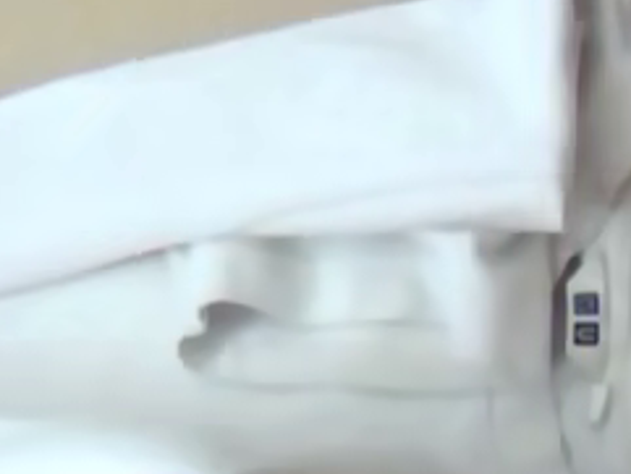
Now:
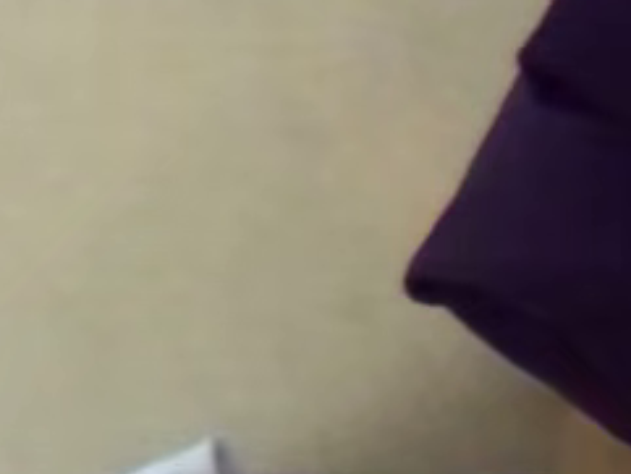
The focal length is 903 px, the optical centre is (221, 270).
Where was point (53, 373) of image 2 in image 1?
out of view
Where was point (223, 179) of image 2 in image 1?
out of view
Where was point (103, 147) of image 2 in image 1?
out of view
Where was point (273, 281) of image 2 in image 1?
out of view
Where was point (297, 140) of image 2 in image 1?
out of view
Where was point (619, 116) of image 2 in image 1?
out of view
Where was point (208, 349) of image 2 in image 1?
out of view
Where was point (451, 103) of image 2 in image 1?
out of view
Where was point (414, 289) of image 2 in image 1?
out of view
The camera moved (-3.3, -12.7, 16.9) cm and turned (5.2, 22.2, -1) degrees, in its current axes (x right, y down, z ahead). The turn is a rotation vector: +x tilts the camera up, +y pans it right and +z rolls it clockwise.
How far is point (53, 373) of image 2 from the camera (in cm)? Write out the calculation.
Match in image 1: out of view, so can't triangulate
Estimated depth ≈ 20.0 cm
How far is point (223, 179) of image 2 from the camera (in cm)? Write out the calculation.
Match in image 1: out of view, so can't triangulate
Estimated depth ≈ 20.8 cm
